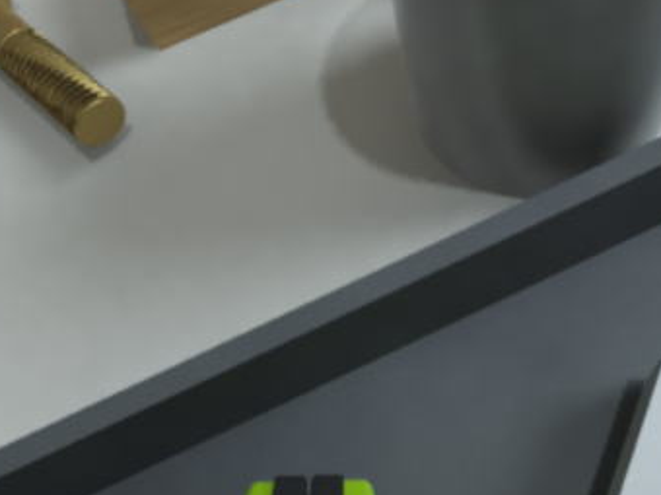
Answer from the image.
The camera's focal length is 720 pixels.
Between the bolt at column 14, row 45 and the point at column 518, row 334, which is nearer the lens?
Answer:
point at column 518, row 334
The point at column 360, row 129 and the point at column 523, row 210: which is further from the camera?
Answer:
point at column 360, row 129
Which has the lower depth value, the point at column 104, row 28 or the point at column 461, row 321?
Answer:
point at column 461, row 321
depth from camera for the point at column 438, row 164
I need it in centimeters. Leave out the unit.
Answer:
18.5
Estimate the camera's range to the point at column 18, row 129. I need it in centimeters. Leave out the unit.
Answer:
21.9
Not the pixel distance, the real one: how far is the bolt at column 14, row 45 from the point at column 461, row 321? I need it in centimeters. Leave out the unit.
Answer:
14.9
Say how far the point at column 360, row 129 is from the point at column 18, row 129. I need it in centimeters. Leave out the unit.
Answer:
10.6
